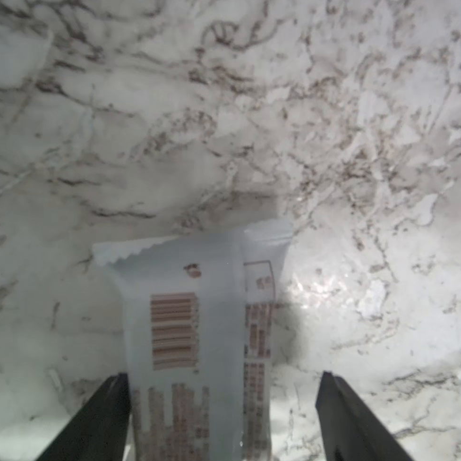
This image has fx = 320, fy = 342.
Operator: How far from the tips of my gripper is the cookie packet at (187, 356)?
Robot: Roughly 2.3 cm
